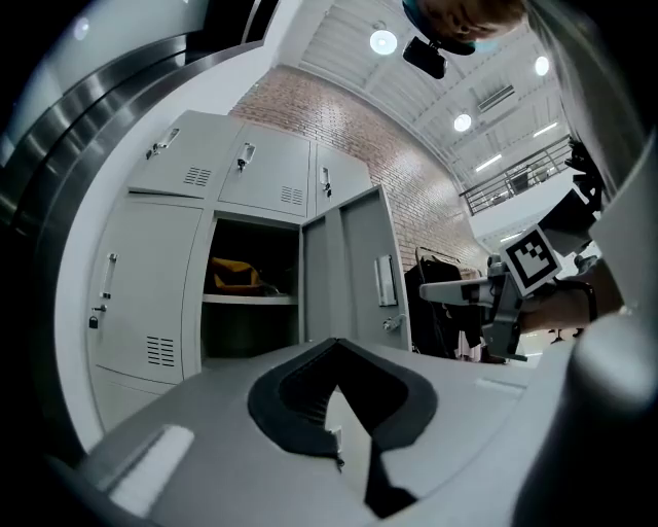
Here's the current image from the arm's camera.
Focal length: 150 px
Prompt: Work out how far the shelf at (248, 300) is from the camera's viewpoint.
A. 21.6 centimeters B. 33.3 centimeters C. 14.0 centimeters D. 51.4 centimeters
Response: B. 33.3 centimeters

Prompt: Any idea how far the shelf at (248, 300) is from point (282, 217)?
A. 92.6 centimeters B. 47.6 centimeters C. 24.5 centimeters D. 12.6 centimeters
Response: C. 24.5 centimeters

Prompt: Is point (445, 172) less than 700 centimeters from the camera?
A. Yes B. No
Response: A. Yes

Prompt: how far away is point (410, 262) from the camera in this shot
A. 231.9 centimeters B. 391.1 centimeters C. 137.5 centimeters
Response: C. 137.5 centimeters

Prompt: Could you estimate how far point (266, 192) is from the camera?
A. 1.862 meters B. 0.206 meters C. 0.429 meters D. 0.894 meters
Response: C. 0.429 meters

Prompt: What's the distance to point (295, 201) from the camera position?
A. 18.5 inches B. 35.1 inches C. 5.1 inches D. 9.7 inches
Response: A. 18.5 inches

